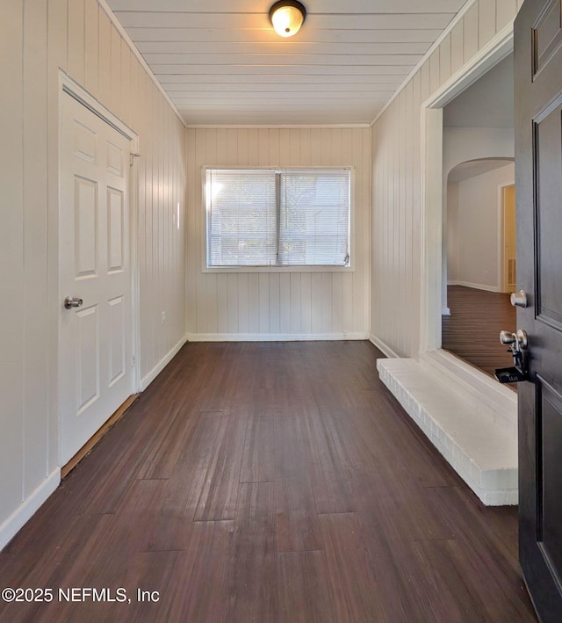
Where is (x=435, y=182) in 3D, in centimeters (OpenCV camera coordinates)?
(125, -104, 307)

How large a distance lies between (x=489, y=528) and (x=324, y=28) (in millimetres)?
3157

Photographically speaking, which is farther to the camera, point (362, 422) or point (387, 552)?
point (362, 422)

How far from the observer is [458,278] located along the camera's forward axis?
9742mm

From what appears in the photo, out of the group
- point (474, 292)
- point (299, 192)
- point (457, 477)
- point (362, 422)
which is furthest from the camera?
point (474, 292)

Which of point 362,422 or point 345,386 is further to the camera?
point 345,386

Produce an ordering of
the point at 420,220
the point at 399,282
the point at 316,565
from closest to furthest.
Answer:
the point at 316,565 < the point at 420,220 < the point at 399,282

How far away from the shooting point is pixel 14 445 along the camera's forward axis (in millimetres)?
1513

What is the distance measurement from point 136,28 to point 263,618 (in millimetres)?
3405

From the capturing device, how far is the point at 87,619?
45.5 inches

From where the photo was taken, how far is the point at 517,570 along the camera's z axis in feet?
4.36

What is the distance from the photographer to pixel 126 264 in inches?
112

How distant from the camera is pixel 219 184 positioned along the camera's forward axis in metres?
4.84

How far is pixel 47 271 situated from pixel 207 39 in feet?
7.11

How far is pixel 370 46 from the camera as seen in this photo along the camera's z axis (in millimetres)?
2936

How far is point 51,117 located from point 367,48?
242 centimetres

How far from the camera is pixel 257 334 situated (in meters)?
5.03

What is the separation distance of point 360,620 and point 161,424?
1.74m

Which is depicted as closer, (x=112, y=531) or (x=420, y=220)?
(x=112, y=531)

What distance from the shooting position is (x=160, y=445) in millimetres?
2248

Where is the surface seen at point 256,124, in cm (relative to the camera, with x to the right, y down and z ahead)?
(-30, -233, 473)

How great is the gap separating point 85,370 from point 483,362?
283 centimetres

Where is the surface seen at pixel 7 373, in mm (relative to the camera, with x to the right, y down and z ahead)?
(-1064, 239, 1475)
